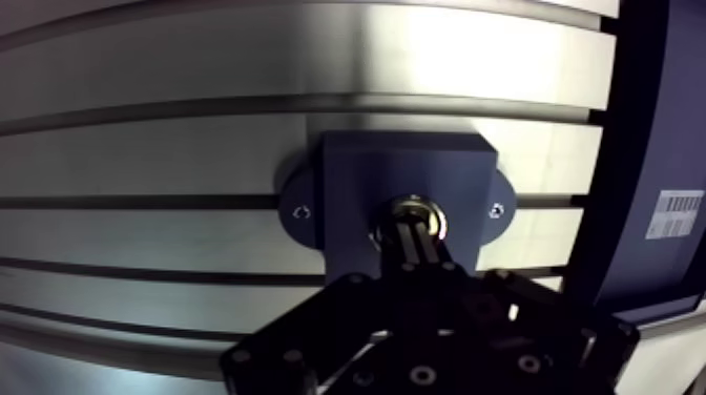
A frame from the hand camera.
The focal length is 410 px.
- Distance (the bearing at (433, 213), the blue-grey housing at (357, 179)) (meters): 0.036
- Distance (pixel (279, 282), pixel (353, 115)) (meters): 0.106
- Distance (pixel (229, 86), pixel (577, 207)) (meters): 0.198
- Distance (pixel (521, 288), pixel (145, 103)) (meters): 0.185
